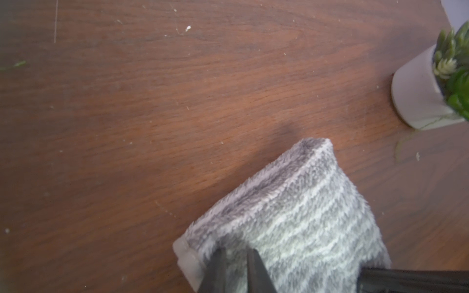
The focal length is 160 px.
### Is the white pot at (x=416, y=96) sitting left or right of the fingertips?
right

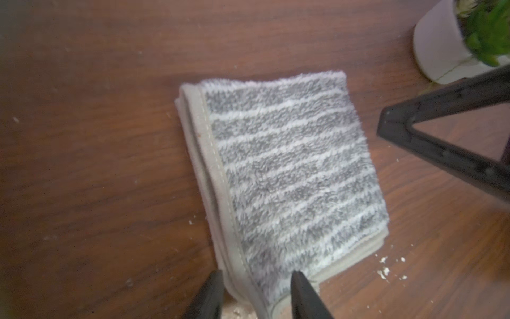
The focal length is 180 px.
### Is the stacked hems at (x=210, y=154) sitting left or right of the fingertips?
left

